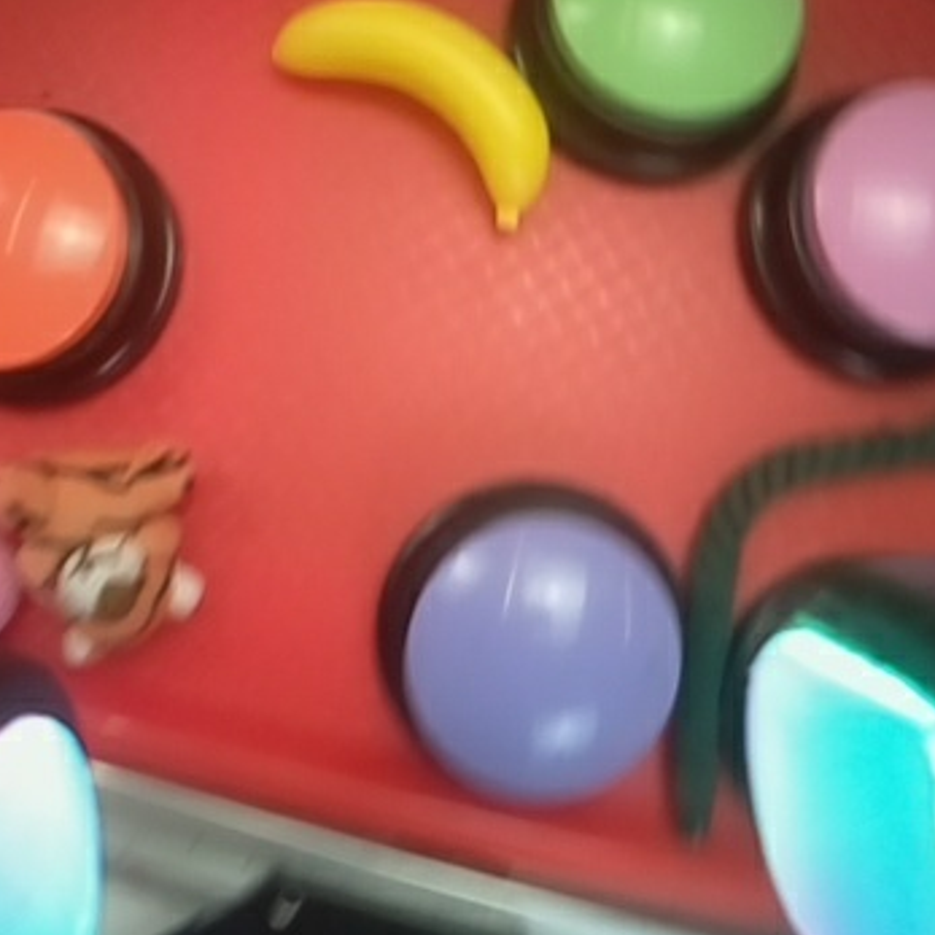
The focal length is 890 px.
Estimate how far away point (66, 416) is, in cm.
25.8
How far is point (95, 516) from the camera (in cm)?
23.1
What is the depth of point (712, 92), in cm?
23.9
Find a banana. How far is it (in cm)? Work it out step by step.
Pixel: (400, 44)
Edges: (317, 4), (545, 171)
Span in the image = √((545 - 317)² + (171 - 4)²) = 283 px
Physical span ≈ 8.1 cm
Depth = focal length × physical span / span in the image = 890 × 8.1 / 283 = 25.5 cm
